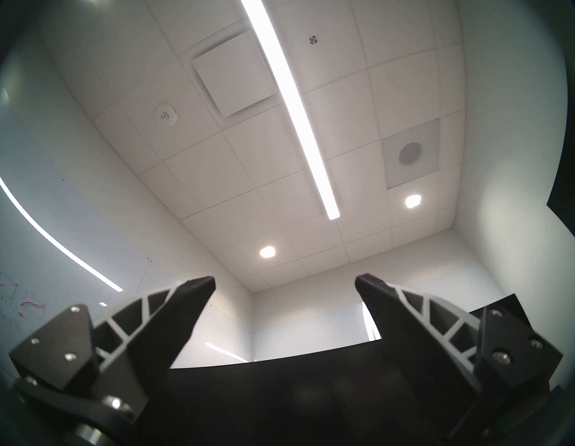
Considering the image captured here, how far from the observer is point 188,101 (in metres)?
1.550

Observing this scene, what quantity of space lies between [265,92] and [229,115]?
323 mm

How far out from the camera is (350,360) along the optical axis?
305mm

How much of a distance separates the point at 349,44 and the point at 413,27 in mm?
514

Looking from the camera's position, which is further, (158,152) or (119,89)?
(158,152)

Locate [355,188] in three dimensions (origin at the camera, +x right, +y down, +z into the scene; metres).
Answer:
(0.704, -0.349, 2.256)

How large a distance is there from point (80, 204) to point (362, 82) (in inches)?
86.68

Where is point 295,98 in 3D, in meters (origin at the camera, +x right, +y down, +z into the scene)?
(0.061, -0.880, 1.515)

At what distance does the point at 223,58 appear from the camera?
1369mm

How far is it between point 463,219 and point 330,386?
10.073 ft

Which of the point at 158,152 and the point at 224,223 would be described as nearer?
the point at 158,152

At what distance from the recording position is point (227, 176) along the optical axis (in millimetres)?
2012

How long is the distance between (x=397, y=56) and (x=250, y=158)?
1410 millimetres

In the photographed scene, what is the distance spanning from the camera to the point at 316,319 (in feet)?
8.969

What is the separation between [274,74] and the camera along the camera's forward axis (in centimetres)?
139.3

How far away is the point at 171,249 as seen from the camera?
2.042 m

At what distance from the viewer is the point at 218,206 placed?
88.08 inches

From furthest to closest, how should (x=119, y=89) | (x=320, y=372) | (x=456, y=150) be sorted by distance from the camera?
(x=456, y=150), (x=119, y=89), (x=320, y=372)

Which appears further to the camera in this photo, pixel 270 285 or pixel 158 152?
pixel 270 285

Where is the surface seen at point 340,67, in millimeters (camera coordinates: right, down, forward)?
(382, -1126, 1493)

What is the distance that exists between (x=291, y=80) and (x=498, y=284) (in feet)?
9.574

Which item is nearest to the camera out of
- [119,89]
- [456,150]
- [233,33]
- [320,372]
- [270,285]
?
[320,372]

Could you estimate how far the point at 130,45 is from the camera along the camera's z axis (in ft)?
3.991
